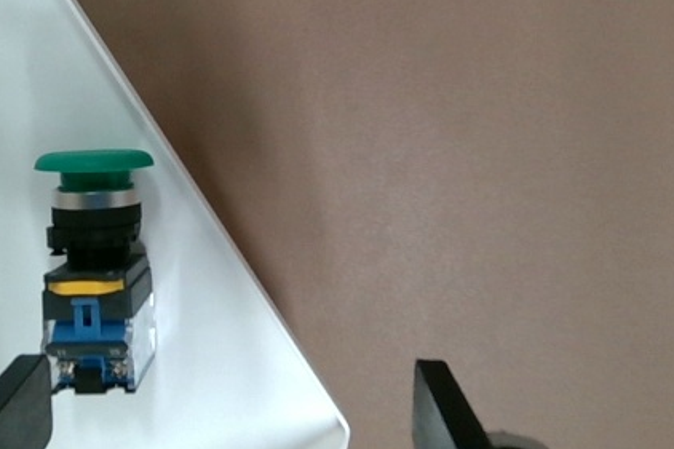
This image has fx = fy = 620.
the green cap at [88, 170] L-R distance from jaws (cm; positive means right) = -5.1
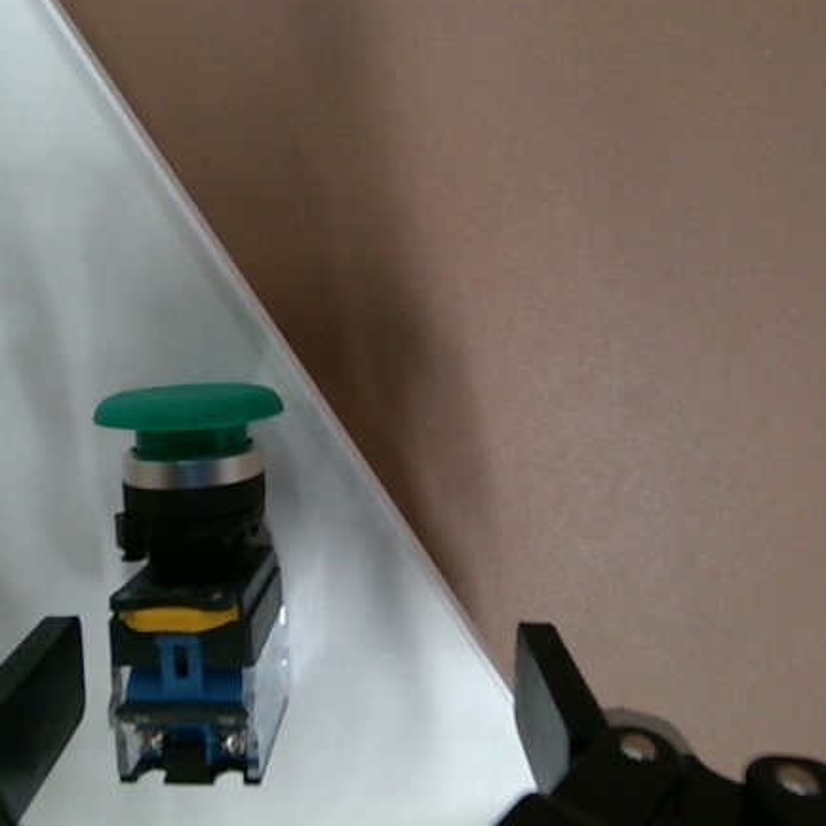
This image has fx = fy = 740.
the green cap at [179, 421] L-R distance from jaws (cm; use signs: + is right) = -2.5
